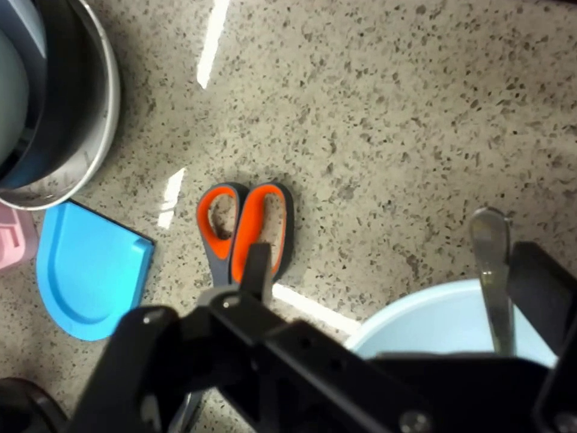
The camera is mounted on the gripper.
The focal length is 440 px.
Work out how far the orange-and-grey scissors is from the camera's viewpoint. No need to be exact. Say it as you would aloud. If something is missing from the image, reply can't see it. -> Thirty centimetres.
